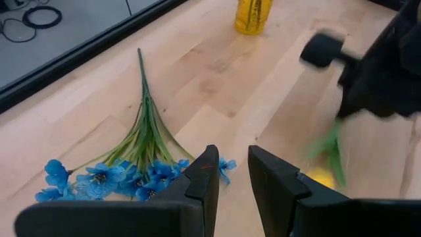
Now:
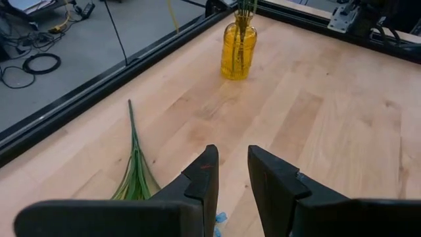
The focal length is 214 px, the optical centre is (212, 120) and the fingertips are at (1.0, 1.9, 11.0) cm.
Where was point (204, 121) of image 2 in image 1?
[216, 74]
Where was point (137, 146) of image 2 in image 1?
[147, 93]
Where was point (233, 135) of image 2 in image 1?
[245, 90]
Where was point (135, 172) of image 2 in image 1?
[146, 118]
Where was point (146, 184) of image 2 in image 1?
[158, 130]
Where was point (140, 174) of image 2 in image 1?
[151, 120]
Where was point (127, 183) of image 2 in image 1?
[139, 127]
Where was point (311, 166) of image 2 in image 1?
[322, 124]
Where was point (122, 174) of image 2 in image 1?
[133, 120]
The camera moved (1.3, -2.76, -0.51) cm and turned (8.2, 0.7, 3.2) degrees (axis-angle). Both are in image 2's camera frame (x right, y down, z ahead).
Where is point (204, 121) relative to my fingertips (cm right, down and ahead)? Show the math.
Same point in image 1: (216, 74)
Lens distortion: small
With the camera's turn undone = (216, 74) rotated by (-8.2, -0.7, -3.2) degrees = (212, 105)
Disparity in y = 105 − 121 = -16 px
Pixels from centre = 105 − 120 = -15 px
Depth = (focal length × move down − pixels from centre × move ahead) / disparity = (214 × (-2.76) − (-15) × (-0.51)) / (-16) = (-590.64 − 7.65) / (-16) = -598.29 / (-16) = 37.4 cm
Right of the camera = (x − centre x) × depth / focal length = (204 − 212) × 37.4 / 214 = -1.4 cm
Down from the camera = (y − centre y) × depth / focal length = (121 − 120) × 37.4 / 214 = 0.2 cm
Offset = (right, down, depth) − fingertips = (-1.4, 0.2, 37.4) − (1.0, 1.9, 11.0) = (-2.4, -1.7, 26.4) cm
Between the fingers? no
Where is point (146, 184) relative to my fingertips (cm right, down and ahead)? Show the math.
Same point in image 1: (158, 130)
Lens distortion: small
With the camera's turn undone = (158, 130) rotated by (-8.2, -0.7, -3.2) degrees = (156, 164)
Disparity in y = 164 − 184 = -20 px
Pixels from centre = 164 − 120 = 44 px
Depth = (focal length × move down − pixels from centre × move ahead) / disparity = (214 × (-2.76) − 44 × (-0.51)) / (-20) = (-590.64 − (-22.44)) / (-20) = -568.2 / (-20) = 28.4 cm
Right of the camera = (x − centre x) × depth / focal length = (146 − 212) × 28.4 / 214 = -8.8 cm
Down from the camera = (y − centre y) × depth / focal length = (184 − 120) × 28.4 / 214 = 8.5 cm
Offset = (right, down, depth) − fingertips = (-8.8, 8.5, 28.4) − (1.0, 1.9, 11.0) = (-9.8, 6.6, 17.4) cm
Between the fingers? no
